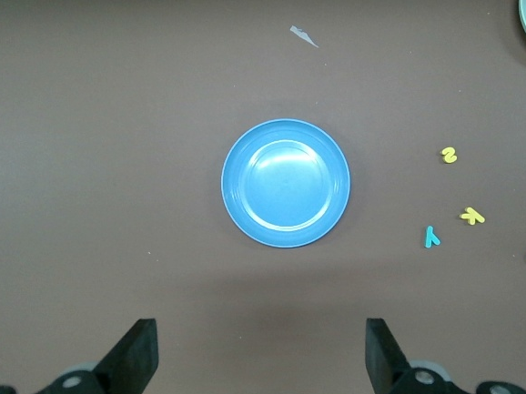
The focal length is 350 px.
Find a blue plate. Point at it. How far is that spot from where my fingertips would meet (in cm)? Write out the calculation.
Where the fingertips would meet: at (262, 326), depth ≈ 16.4 cm
Blue plate: at (285, 176), depth ≈ 55.7 cm
Forward = object depth − fingertip depth = 55.7 − 16.4 = 39.3 cm
Right of the fingertips ≈ 1.1 cm
Down from the fingertips ≈ -8.9 cm
Total distance = √(forward² + right² + down²) = √(39.3² + 1.1² + (-8.9)²) = 40.3 cm
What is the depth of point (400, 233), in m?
0.560
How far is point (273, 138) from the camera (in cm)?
55.5
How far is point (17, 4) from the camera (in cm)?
57.8
